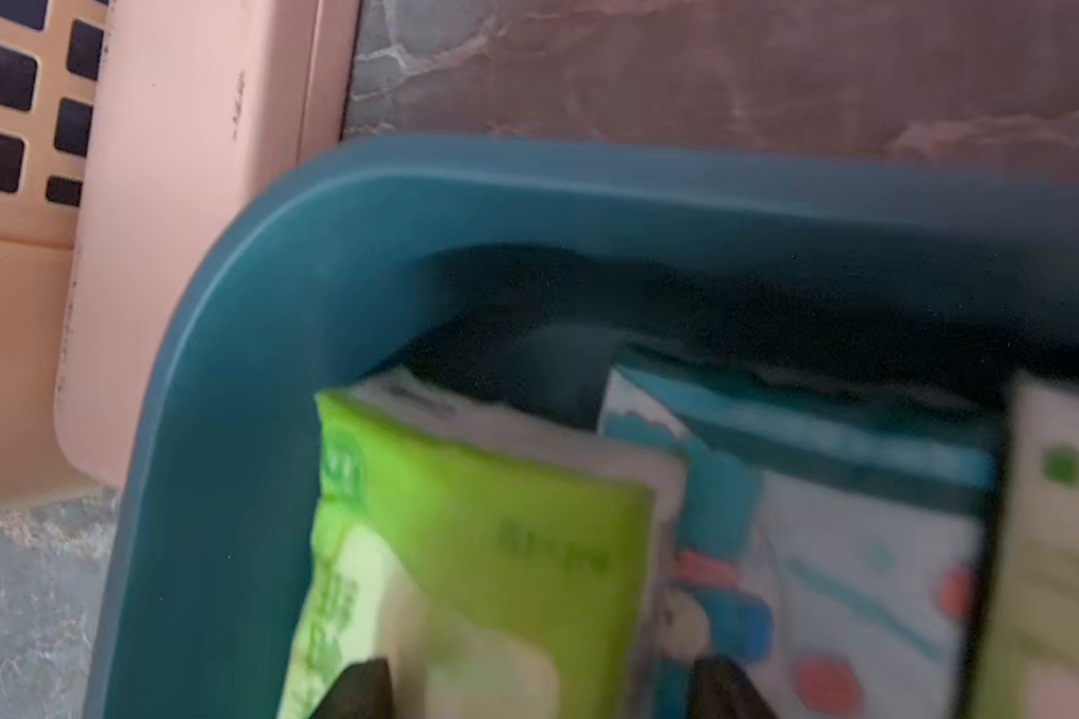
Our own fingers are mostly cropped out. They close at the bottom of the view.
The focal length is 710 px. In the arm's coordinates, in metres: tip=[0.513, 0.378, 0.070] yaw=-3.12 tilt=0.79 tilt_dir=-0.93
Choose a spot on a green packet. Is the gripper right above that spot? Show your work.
Green packet: at (482, 557)
Spot straight below the gripper: (533, 705)
Error right in the image ≈ 0.001 m
Error up in the image ≈ 0.020 m
Image right, in the arm's axes = (cos(yaw), sin(yaw)) = (cos(-3.12), sin(-3.12)) = (-1.000, -0.022)
Image up, in the arm's axes = (-sin(yaw), cos(yaw)) = (0.022, -1.000)
Move = error right × image right + error up × image up = 0.001 × (-1.000, -0.022) + 0.020 × (0.022, -1.000) = (-0.001, -0.020) m
Goal = tip + move = (0.513, 0.378) + (-0.001, -0.020) = (0.512, 0.358) m
Distance to move = √((-0.001)² + (-0.020)²) = 0.02002 m
Lined up (within 0.02 m)? 0.02002 ≥ 0.02, so no
